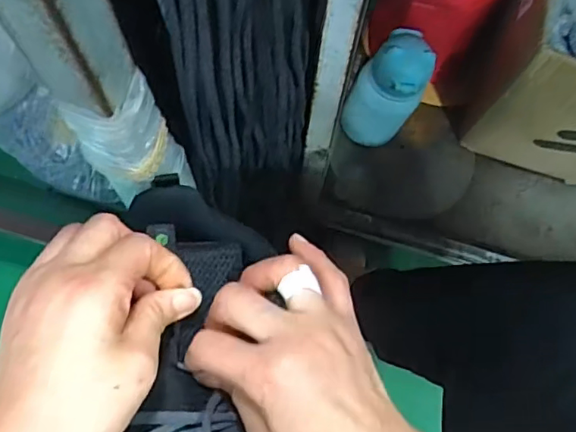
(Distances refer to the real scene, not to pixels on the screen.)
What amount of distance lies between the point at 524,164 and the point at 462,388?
1.346 ft

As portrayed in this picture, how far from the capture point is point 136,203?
13.78 inches

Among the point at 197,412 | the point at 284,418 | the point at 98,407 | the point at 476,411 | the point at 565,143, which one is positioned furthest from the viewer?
the point at 565,143

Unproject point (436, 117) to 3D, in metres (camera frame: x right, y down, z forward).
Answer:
(0.208, -0.137, 0.798)

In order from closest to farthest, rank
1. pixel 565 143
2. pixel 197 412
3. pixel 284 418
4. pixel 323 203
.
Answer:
pixel 284 418
pixel 197 412
pixel 565 143
pixel 323 203

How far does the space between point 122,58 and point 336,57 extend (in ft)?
0.599

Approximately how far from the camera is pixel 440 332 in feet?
1.745

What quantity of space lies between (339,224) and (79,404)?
0.545 metres

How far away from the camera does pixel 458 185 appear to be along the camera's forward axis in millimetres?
784

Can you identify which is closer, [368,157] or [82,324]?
[82,324]

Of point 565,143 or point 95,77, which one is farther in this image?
point 565,143

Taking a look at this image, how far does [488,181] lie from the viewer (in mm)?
794

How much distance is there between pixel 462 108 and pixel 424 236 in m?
0.189

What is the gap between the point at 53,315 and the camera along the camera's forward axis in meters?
0.241

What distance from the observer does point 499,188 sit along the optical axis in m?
0.795

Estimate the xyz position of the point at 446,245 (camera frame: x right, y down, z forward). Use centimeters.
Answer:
(20.8, 3.9, 75.2)

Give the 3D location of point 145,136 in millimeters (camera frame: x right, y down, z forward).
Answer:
(-75, -42, 301)

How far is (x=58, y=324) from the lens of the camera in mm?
240

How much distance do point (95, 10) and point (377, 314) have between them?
49.1 cm

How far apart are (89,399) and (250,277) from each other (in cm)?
10.8

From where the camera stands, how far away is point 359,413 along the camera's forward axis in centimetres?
26.6

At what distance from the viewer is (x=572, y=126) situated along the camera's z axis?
625 mm

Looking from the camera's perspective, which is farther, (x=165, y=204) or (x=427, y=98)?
(x=427, y=98)
